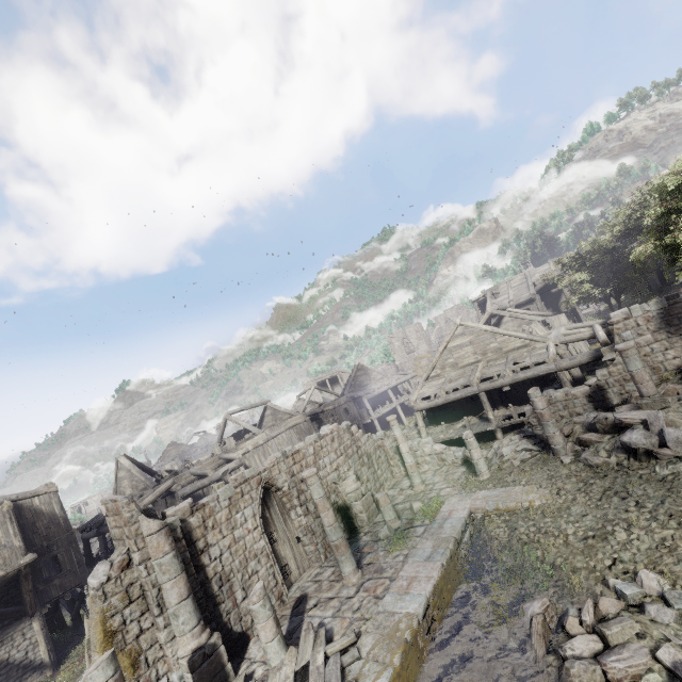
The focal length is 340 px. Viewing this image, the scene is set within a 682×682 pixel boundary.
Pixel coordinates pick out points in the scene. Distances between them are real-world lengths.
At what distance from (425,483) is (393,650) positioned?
10.9m

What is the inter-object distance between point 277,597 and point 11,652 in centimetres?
1436

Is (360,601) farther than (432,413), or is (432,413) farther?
(432,413)

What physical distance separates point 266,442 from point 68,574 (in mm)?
14097

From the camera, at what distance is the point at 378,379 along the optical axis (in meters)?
43.8

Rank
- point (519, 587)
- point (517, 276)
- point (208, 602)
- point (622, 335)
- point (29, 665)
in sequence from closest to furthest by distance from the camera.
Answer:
point (519, 587) → point (208, 602) → point (622, 335) → point (29, 665) → point (517, 276)

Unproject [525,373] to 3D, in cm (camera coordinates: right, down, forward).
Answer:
(1013, 178, 1869)

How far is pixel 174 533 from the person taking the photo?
10203mm

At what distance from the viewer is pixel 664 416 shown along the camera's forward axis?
10906mm

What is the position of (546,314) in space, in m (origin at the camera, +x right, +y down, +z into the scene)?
(18.98, -2.42, 31.55)

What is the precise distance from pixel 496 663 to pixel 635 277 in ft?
101

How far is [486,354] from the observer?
72.1 feet

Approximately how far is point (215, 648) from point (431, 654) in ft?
19.3

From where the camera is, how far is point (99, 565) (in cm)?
909

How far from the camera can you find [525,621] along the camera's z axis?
7.91 meters

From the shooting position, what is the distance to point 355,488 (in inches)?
645

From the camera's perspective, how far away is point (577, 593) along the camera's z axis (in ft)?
26.6

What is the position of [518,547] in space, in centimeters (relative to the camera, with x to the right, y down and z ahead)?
(542, 630, 1041)

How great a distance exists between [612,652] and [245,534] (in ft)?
33.9

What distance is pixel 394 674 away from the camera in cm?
748

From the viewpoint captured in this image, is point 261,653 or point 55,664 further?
point 55,664

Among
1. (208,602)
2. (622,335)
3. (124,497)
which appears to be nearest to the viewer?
(124,497)

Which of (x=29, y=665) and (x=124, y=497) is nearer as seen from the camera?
(x=124, y=497)
